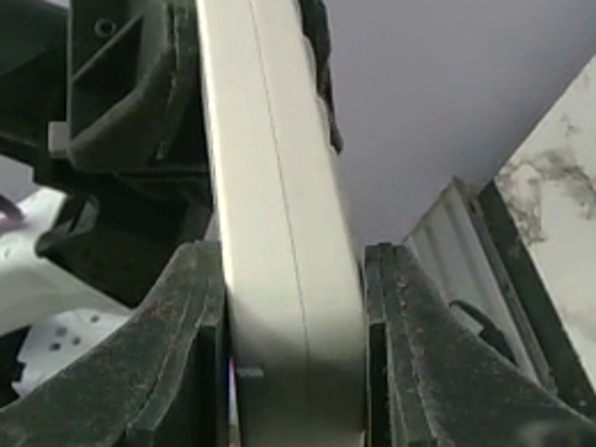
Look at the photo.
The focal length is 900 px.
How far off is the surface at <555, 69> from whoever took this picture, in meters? 0.751 m.
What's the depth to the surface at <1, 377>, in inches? 22.9 in.
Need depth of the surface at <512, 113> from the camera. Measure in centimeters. 77.4 cm.
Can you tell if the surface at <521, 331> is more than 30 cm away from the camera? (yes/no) Yes.
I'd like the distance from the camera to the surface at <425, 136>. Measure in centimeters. 78.7 cm.
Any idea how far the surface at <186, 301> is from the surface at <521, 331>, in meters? 0.550 m.
